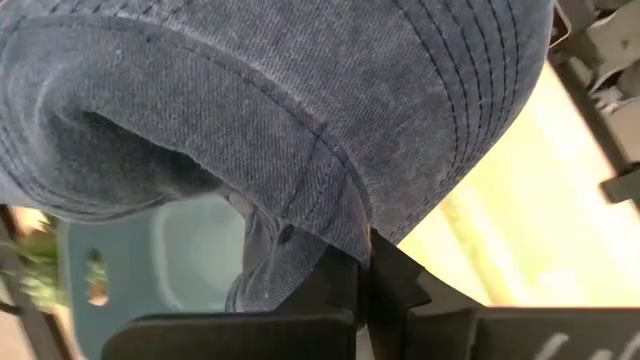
> is pixel column 542, row 106 more distant from the lens than pixel column 419, row 30
Yes
> Roughly how far is the cap at column 300, row 111 from pixel column 469, row 244 in the actual scene?
0.36 m
> At what distance from the camera does the cap at column 300, row 111 appear?
0.08 m
> Which has the larger distance to the camera, pixel column 605, row 296 or pixel column 379, row 18?
Pixel column 605, row 296
> Give an estimate of the distance between pixel column 379, row 18 and pixel column 419, row 30.
0.01 m
> How far is pixel column 602, row 242 from where the picture was taken?
0.36 m
